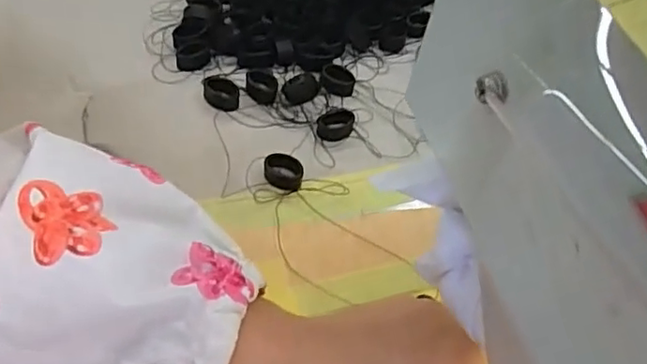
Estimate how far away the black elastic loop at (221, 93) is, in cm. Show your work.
Edge pixels: (203, 93), (239, 93)
Actual span: about 2.0 cm
Span in pixels = 239 - 203 = 36 px
Focal length: about 610 px
Distance = focal length * actual span / span in pixels = 610 * 2.0 / 36 = 33.9 cm
